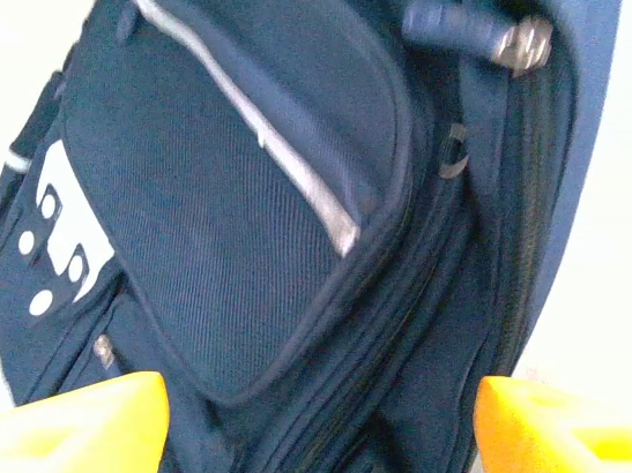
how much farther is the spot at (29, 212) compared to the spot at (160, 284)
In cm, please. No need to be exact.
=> 11 cm.
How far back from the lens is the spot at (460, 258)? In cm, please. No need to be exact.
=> The depth is 14 cm.
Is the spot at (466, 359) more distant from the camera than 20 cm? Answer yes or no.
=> no
